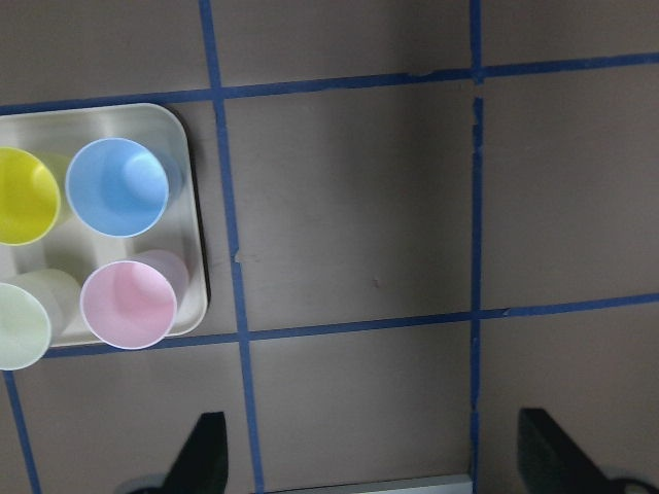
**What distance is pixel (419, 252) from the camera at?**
0.479m

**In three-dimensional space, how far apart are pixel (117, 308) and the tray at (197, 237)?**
0.094m

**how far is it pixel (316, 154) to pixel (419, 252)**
0.141m

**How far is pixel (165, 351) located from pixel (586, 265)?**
0.441m

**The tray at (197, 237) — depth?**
0.455m

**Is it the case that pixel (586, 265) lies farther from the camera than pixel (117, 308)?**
Yes

